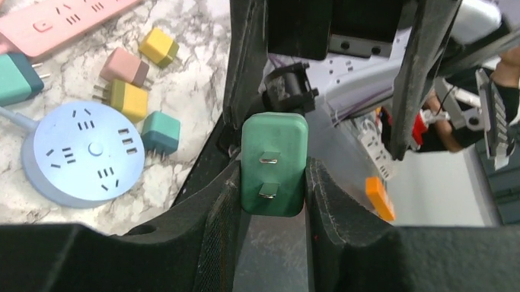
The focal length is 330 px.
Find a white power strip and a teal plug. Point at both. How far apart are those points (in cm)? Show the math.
White power strip: at (368, 138), depth ≈ 100.9 cm
Teal plug: at (274, 131), depth ≈ 13.1 cm
Difference in the image plane ≈ 25.0 cm
Depth difference = 100.9 - 13.1 = 87.8 cm
Distance = √(difference in the image plane² + depth difference²) = √(25.0² + 87.8²) = 91.3 cm
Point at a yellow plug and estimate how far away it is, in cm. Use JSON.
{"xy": [157, 46], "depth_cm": 46.3}
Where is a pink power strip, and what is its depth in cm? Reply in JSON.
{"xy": [34, 29], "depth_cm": 33.4}
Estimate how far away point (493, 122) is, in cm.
62.9
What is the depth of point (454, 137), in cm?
160.7
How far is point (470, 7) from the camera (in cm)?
40.8
